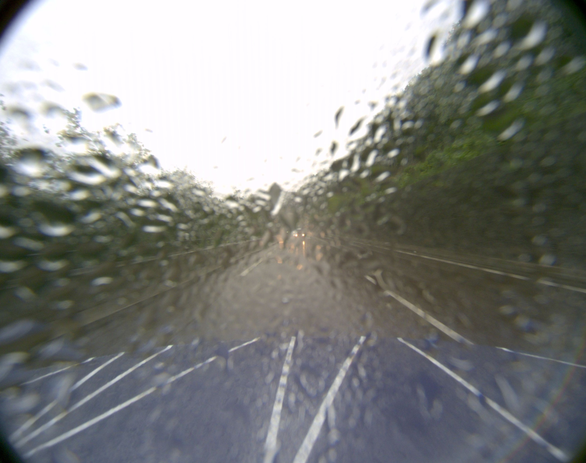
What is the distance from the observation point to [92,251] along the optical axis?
8.92 metres

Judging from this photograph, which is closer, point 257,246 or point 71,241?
point 71,241

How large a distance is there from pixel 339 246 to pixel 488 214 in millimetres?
9659

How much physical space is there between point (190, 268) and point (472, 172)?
13.7 metres

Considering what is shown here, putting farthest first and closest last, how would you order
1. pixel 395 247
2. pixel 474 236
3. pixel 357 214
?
pixel 357 214
pixel 395 247
pixel 474 236

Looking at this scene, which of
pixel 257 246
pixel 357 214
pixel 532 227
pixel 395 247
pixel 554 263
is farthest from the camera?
pixel 357 214

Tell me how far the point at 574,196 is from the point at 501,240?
7.67 feet

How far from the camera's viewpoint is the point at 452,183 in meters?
11.5

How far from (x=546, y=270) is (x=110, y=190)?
1586cm

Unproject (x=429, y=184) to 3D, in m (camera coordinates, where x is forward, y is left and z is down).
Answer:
(13.74, -9.03, -3.28)

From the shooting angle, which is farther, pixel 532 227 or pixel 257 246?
pixel 257 246

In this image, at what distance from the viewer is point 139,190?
1151cm

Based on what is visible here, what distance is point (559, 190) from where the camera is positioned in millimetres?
6460

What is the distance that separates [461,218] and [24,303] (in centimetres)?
1427

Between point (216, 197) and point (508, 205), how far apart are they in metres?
46.0

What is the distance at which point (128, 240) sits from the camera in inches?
381

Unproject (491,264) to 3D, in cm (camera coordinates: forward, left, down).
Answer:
(723, -695, 108)

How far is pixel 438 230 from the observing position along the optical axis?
1169cm

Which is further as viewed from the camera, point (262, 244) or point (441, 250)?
point (262, 244)

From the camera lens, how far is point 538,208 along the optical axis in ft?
22.7

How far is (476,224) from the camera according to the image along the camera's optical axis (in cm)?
923

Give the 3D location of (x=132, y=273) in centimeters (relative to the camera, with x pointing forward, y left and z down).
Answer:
(496, 389, 97)

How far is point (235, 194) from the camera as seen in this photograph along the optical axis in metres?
68.6
